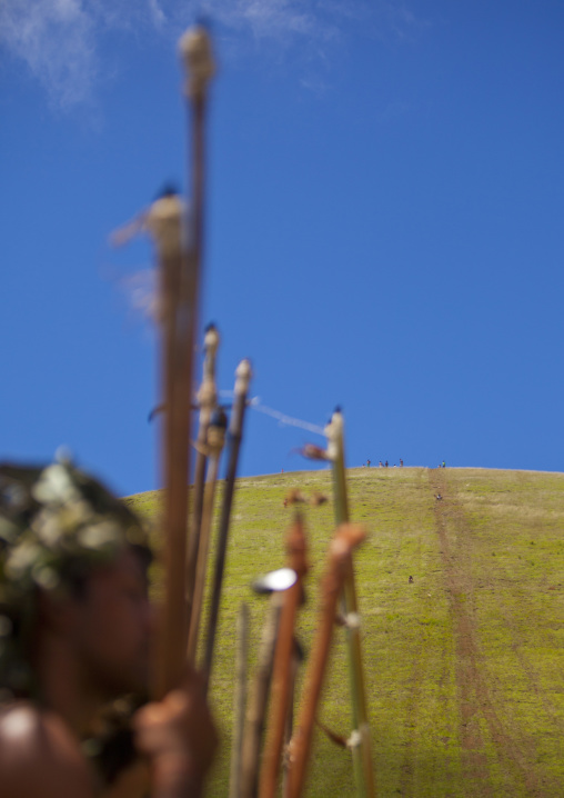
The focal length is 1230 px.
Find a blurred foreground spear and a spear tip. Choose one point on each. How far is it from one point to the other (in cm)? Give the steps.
Blurred foreground spear: at (182, 371), depth: about 146.8 cm
Spear tip: at (197, 60), depth: about 151.5 cm
Difference across the image: about 38.5 cm
Depth difference = 151.5 - 146.8 = 4.7 cm
Straight-line distance = sqrt(difference across the image^2 + depth difference^2) = sqrt(38.5^2 + 4.7^2) = 38.8 cm
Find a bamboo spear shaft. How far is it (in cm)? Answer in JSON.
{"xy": [174, 416], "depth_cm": 144.2}
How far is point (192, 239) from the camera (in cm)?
147.1
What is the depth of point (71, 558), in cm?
179.6
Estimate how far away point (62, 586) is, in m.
1.790
